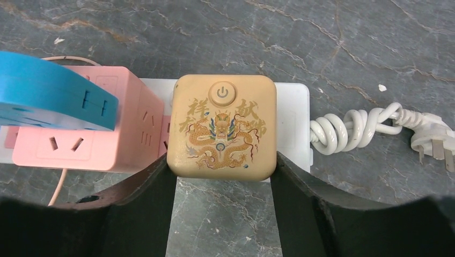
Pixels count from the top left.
Prompt: To shrink the gap between the pink adapter at (120, 150) and the white power strip at (293, 93), which way in the picture should the pink adapter at (120, 150) be slid, right or left?
Options: right | left
Response: right

Prompt: As the camera sees it, on which side, left or right, is the pink adapter at (120, 150) free to be touched without a sideways swipe also catching the white power strip at (293, 93)?
Options: right | left
Response: left

